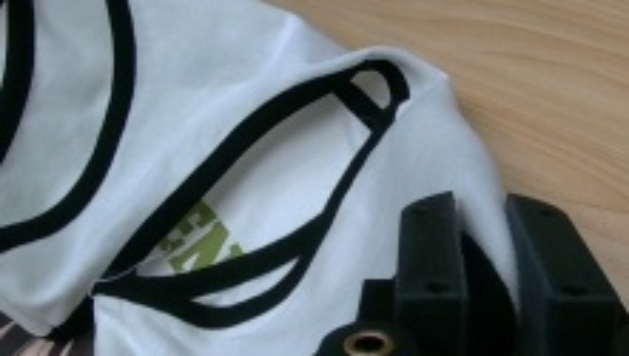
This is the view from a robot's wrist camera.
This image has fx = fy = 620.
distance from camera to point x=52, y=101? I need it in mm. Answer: 277
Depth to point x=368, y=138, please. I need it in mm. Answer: 242
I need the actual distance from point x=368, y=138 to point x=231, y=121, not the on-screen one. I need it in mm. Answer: 55
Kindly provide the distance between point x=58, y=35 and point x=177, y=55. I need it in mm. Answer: 57
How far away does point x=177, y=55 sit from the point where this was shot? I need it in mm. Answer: 259
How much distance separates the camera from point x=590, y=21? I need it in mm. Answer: 264
